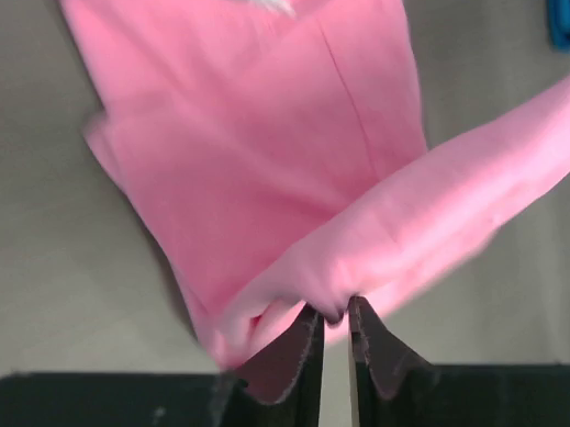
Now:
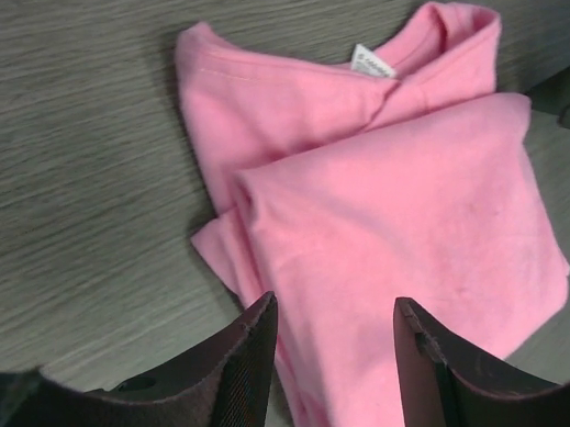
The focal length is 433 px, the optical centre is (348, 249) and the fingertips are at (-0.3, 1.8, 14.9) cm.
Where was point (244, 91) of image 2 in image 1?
[123, 5]
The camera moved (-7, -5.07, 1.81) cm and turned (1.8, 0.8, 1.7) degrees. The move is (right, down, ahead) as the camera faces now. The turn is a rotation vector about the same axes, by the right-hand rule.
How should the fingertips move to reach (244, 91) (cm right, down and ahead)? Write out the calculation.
Same point in image 1: (123, 5)
Lens distortion: small
With the camera's turn undone = (123, 5) rotated by (-1.8, -0.8, -1.7) degrees = (112, 28)
Parallax in x = 112 - 244 = -132 px
Pixels from centre = 112 - 348 = -236 px
Depth = (focal length * move right - pixels from centre * move ahead) / parallax = (433 * (-7) - (-236) * 1.81) / (-132) = (-3031 - (-427.16)) / (-132) = -2603.84 / (-132) = 19.7 cm
Right of the camera = (x - centre x) * depth / focal length = (244 - 348) * 19.7 / 433 = -4.7 cm
Down from the camera = (y - centre y) * depth / focal length = (91 - 249) * 19.7 / 433 = -7.2 cm
Offset = (right, down, depth) - fingertips = (-4.7, -7.2, 19.7) - (-0.3, 1.8, 14.9) = (-4.4, -9.0, 4.8) cm
Would closing now pinch that exact spot? no
